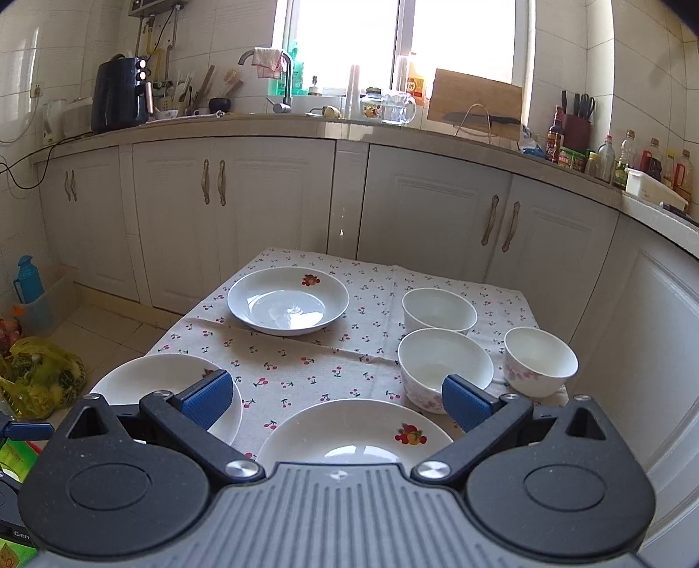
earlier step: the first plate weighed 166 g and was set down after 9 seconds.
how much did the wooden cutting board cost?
can't tell from the photo
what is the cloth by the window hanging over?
the cloth is draped over the faucet.
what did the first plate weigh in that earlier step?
166 g
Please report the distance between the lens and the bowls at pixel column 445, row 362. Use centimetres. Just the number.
38
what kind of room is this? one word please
kitchen
